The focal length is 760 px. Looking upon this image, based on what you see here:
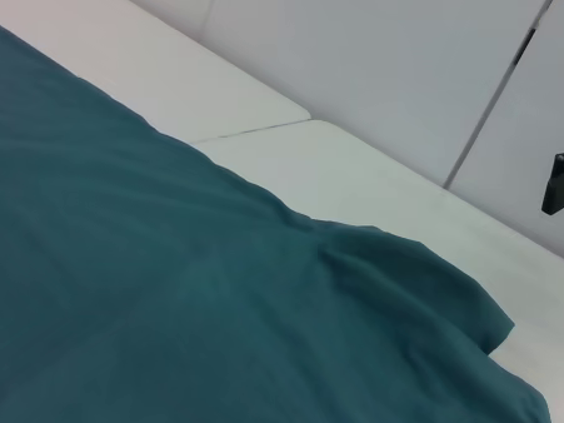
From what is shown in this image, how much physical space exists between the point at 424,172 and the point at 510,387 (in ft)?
1.379

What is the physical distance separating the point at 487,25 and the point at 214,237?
0.431 m

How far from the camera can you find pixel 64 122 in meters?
0.622

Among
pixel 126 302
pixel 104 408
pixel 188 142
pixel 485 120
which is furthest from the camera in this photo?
pixel 485 120

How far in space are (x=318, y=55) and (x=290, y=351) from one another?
53.2cm

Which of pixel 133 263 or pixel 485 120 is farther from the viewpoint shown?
pixel 485 120

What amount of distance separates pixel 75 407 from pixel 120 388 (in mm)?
28

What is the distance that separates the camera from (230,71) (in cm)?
94.2

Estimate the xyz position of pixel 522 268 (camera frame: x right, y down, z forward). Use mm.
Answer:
(239, 57, 752)

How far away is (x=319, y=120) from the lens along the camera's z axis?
0.912 m

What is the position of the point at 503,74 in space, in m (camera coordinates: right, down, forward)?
(0.237, -0.147, 0.814)

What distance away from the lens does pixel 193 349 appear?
1.401ft

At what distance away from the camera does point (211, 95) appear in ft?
2.733

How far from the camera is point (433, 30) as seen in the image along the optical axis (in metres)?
0.840

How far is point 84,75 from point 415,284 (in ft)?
1.260

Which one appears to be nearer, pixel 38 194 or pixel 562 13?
pixel 38 194

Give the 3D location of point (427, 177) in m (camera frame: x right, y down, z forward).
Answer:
(0.169, -0.040, 0.883)

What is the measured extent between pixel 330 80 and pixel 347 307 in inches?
17.53

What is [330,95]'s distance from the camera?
3.029 feet

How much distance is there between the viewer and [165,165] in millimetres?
626

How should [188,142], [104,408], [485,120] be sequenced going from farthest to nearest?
1. [485,120]
2. [188,142]
3. [104,408]

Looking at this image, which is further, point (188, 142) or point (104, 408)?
point (188, 142)

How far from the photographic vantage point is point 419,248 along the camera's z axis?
0.558 meters
